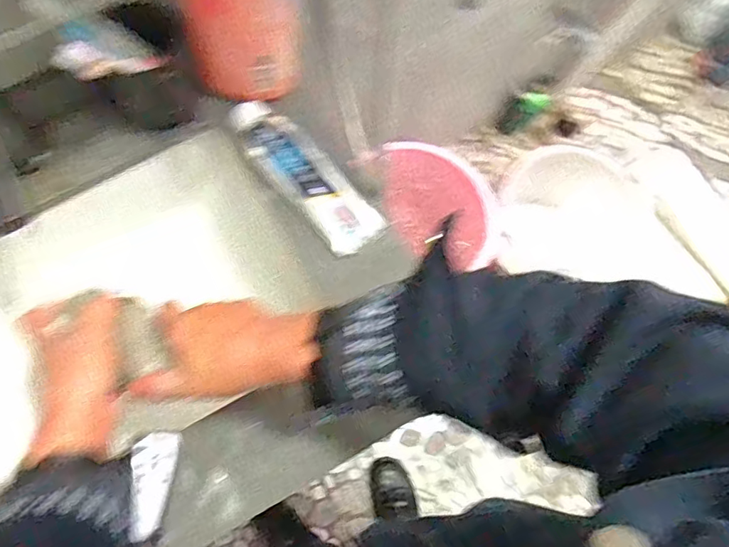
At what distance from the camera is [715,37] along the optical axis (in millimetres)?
1440

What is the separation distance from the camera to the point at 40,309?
40.2cm

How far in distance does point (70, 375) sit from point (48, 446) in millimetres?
53

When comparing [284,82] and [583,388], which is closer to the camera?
[583,388]

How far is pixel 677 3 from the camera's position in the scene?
4.573ft

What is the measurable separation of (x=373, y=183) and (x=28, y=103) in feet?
2.23

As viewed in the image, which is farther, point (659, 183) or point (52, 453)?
point (659, 183)

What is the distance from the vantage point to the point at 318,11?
66.1cm

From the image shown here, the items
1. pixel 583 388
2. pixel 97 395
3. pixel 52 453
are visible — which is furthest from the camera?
pixel 97 395

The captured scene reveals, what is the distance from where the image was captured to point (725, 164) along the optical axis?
4.655 feet

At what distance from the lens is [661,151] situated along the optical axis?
141.5cm

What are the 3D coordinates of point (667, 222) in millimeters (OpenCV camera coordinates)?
(736, -125, 1394)

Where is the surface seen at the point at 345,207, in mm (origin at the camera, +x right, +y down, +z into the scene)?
(-22, -67, 536)

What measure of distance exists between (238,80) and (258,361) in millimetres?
310

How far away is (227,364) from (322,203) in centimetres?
22.4

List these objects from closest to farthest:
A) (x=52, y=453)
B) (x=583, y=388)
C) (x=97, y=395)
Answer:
(x=583, y=388) → (x=52, y=453) → (x=97, y=395)

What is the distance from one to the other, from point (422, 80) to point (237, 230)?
78.3 cm

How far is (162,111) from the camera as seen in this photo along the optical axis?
535 mm

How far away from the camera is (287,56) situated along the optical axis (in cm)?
51.7

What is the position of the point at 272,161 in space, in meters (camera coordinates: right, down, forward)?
(-0.096, -0.114, 0.535)

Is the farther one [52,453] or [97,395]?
[97,395]

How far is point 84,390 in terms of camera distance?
349mm

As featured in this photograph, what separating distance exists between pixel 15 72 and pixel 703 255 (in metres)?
1.47
